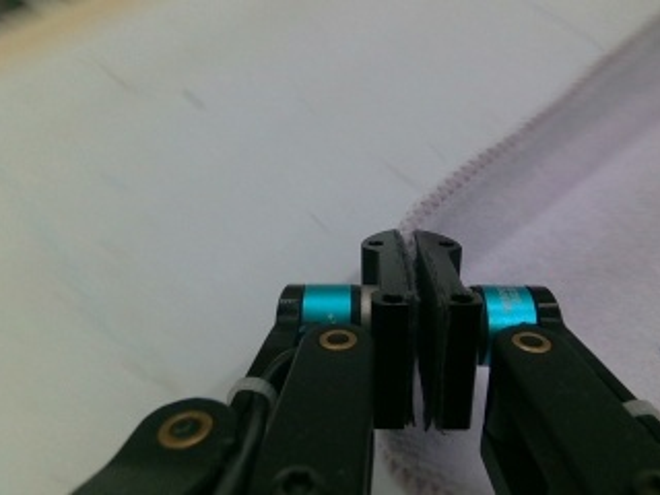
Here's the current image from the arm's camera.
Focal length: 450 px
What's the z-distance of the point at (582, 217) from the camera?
about 7.0 in
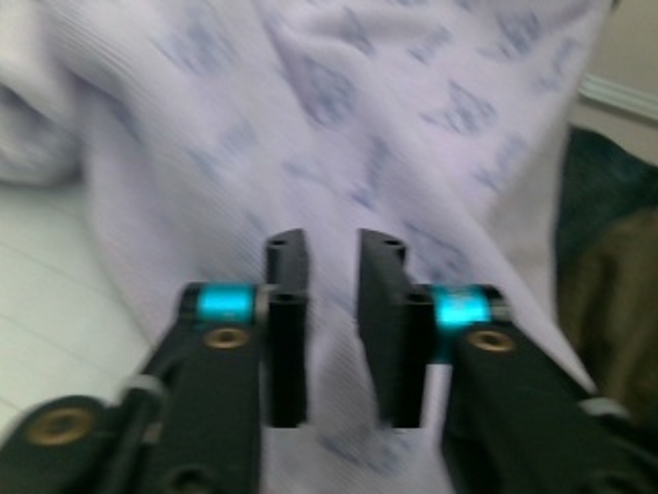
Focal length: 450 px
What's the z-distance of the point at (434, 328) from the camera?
about 3.0 in
